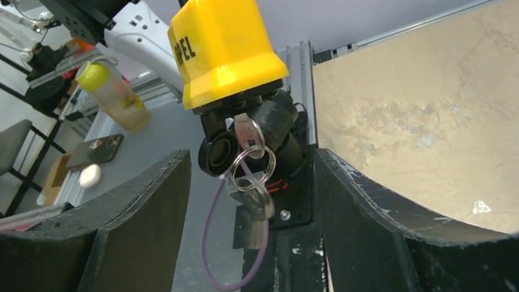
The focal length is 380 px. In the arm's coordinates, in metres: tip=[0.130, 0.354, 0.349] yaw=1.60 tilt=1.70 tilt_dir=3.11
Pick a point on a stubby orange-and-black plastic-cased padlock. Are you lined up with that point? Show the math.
Stubby orange-and-black plastic-cased padlock: at (228, 62)
Where the gripper would land if lowered vertically: (250, 159)
Error right in the image ≈ 0.017 m (measured parallel to the ground, though from here the point appears left of the landing spot)
Error up in the image ≈ -0.006 m (measured parallel to the ground, though from here the point appears above the landing spot)
Image right, in the arm's axes = (cos(yaw), sin(yaw)) = (cos(1.60), sin(1.60)) = (-0.029, 1.000)
Image up, in the arm's axes = (-sin(yaw), cos(yaw)) = (-1.000, -0.029)
Move = error right × image right + error up × image up = 0.017 × (-0.029, 1.000) + (-0.006) × (-1.000, -0.029) = (0.006, 0.017) m
Target = tip + move = (0.130, 0.354) + (0.006, 0.017) = (0.136, 0.371) m
Distance to move = √(0.006² + 0.017²) = 0.018 m
Lined up (within 0.02 m)? 0.018 < 0.02, so yes
